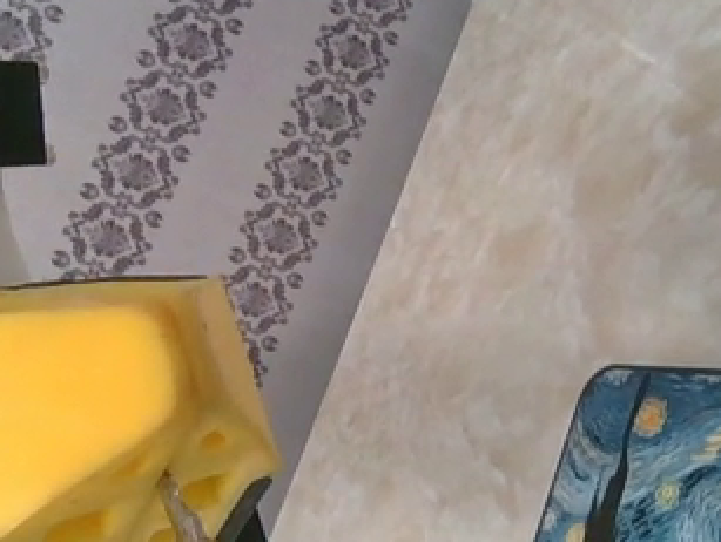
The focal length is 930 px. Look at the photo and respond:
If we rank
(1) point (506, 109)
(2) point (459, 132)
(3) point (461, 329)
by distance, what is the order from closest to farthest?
1. (3) point (461, 329)
2. (1) point (506, 109)
3. (2) point (459, 132)

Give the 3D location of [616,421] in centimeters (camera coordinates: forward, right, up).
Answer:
(30.0, 8.4, -4.9)

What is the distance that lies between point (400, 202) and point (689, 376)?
0.511m

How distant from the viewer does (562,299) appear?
50.1cm

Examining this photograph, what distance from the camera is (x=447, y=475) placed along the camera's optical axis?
53.2 centimetres

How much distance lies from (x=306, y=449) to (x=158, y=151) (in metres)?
0.276

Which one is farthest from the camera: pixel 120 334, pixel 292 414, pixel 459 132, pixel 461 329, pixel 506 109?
pixel 292 414

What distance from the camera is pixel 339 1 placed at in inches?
32.94

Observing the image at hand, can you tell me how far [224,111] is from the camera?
2.614 ft

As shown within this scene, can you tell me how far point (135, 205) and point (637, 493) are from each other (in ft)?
1.876

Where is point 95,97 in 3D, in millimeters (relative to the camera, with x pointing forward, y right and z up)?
(757, -216, 140)

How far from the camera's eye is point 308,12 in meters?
0.826

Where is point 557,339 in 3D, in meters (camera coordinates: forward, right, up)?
(0.488, 0.104, -0.036)

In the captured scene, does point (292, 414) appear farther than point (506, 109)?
Yes

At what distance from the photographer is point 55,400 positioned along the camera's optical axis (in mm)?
113

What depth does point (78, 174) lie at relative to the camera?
75.0cm

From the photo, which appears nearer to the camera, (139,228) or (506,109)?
(506,109)

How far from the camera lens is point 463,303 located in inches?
23.71

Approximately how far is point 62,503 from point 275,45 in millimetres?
738

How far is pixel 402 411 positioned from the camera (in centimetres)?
61.5

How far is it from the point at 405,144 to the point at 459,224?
21.7 centimetres

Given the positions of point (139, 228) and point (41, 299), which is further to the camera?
point (139, 228)

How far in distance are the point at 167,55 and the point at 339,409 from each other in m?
0.327
